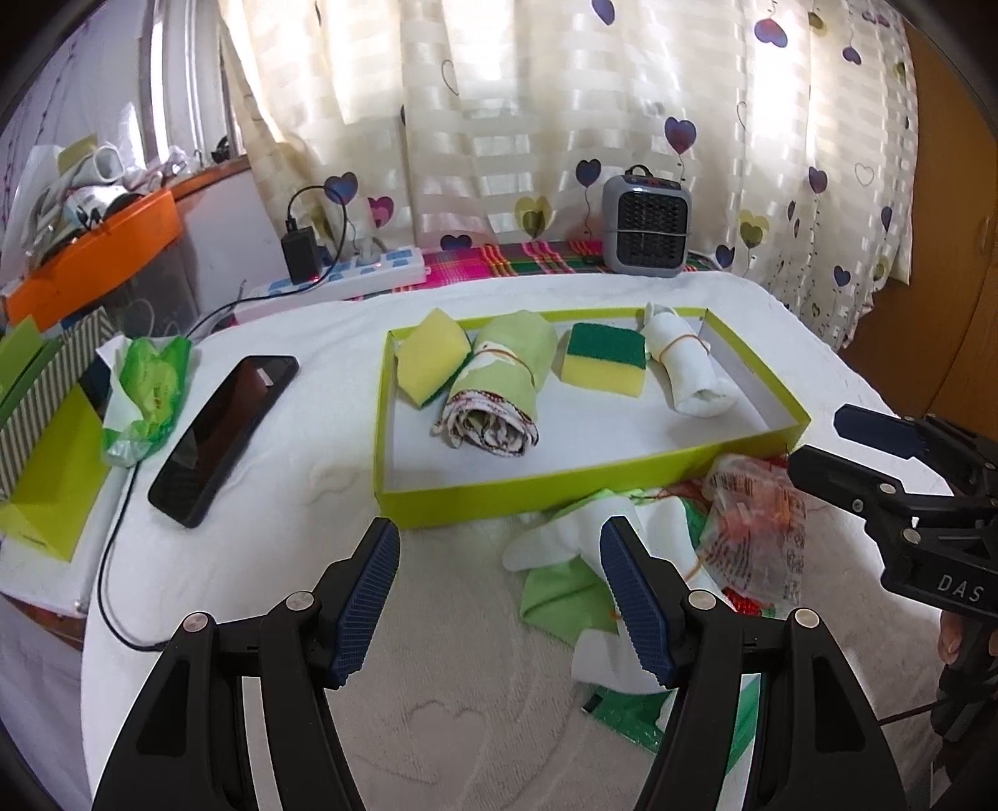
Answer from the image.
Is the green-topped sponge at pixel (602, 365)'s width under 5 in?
Yes
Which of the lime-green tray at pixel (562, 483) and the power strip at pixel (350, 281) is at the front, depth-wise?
The lime-green tray
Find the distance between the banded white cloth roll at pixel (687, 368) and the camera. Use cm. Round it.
24 cm
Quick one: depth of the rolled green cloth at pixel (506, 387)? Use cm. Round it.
21 cm
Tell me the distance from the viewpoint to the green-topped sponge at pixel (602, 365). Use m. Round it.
0.25 m
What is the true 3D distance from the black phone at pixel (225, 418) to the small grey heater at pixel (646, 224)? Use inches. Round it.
19 in
